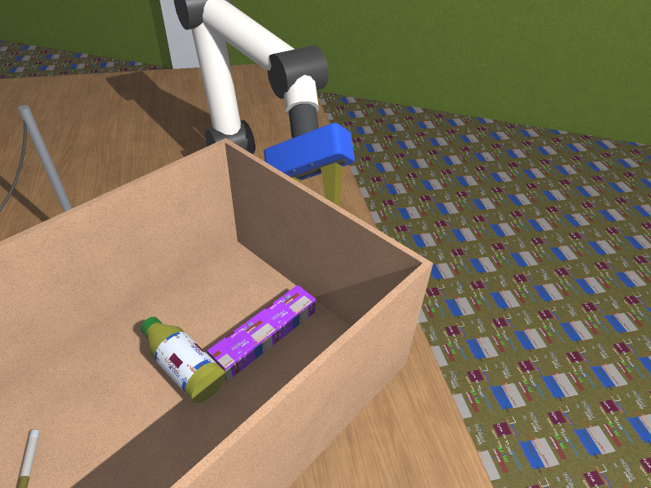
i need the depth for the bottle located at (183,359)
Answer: 25.9 inches
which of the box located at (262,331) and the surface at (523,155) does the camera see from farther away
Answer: The surface at (523,155)
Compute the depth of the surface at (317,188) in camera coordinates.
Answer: 41.3 inches
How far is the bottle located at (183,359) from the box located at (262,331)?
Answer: 4.8 inches
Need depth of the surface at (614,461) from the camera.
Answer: 56.0 inches
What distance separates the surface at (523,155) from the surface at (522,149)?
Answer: 2.7 inches
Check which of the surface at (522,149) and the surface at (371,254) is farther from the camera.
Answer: The surface at (522,149)
